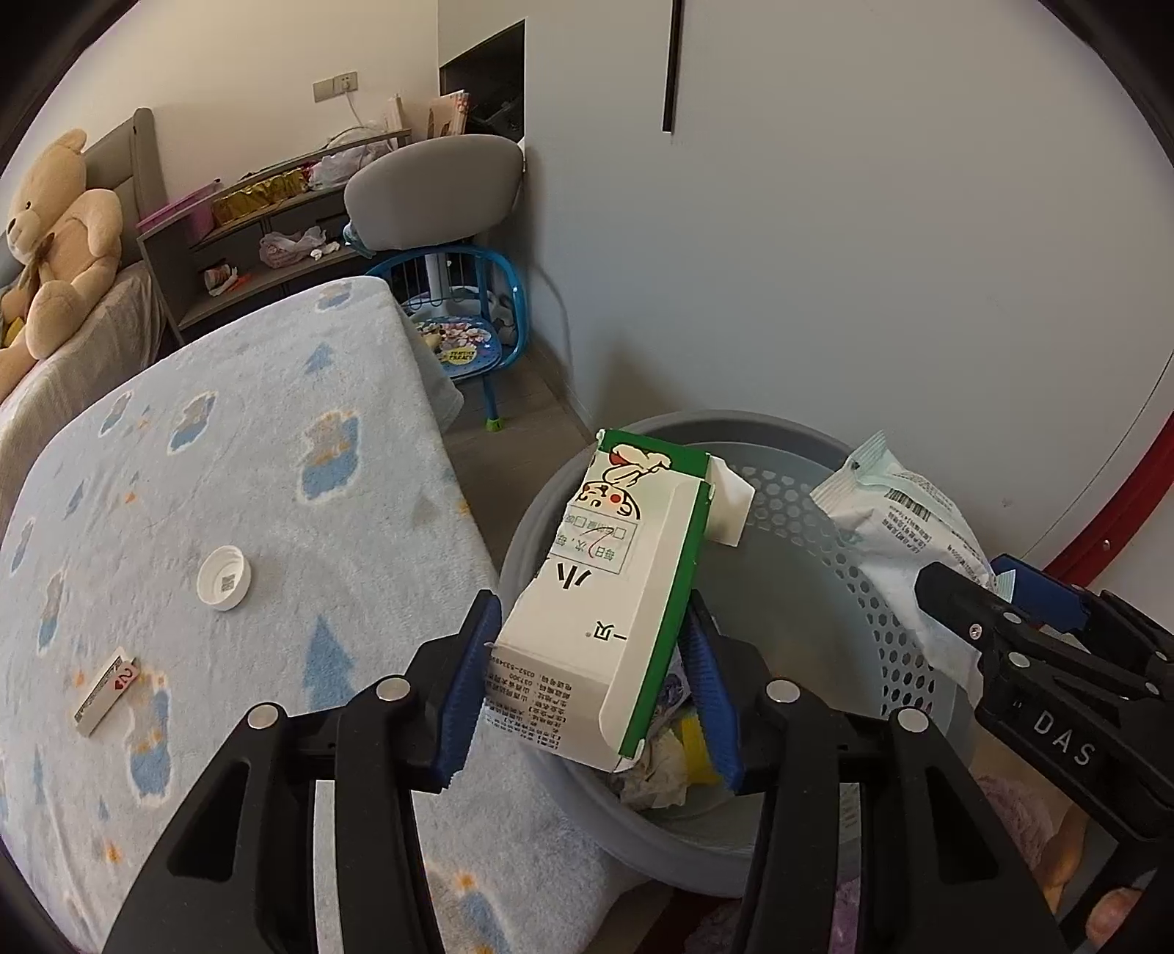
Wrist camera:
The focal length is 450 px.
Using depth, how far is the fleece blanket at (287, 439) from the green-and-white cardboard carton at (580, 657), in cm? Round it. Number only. 30
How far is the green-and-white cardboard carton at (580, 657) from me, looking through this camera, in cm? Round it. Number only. 10
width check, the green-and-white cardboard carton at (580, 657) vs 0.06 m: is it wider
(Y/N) N
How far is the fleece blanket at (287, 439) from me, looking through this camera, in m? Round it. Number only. 0.28
